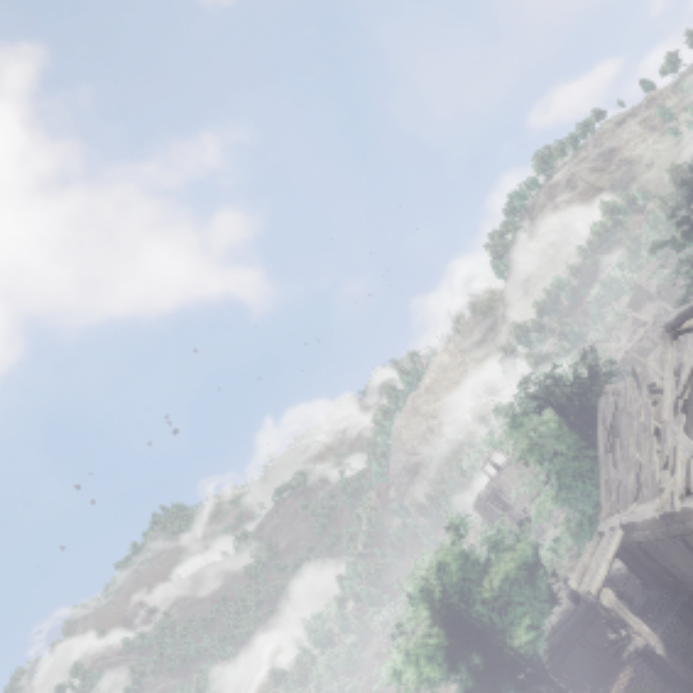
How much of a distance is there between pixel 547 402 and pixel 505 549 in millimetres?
7592

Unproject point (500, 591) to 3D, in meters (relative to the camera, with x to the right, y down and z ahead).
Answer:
(7.80, 11.86, 37.84)

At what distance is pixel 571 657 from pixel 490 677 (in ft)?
34.0

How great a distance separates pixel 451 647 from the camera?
37339 mm

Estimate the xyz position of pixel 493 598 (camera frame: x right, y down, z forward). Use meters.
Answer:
(7.42, 12.18, 37.79)

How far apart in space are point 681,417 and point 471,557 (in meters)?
20.9

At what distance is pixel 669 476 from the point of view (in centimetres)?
2001

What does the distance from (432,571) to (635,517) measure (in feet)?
52.9

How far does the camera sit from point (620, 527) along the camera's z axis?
84.4ft

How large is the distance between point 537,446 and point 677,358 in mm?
16958

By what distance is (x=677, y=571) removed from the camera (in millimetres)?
24434

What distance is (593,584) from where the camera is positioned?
25.5 meters

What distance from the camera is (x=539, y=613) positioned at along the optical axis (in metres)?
37.2

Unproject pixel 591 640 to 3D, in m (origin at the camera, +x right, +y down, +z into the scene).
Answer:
(14.51, 17.03, 44.45)

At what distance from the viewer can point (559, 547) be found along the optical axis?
113 ft

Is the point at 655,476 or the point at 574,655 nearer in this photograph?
the point at 655,476

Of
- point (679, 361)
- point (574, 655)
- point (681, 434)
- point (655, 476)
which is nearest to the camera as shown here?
point (681, 434)

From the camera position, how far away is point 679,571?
2423 centimetres

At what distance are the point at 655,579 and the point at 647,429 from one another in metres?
6.46

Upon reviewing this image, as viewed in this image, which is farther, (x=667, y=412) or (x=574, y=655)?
(x=574, y=655)

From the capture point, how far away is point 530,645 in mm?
36846

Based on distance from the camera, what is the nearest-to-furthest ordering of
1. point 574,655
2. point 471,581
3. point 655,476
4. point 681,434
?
1. point 681,434
2. point 655,476
3. point 471,581
4. point 574,655
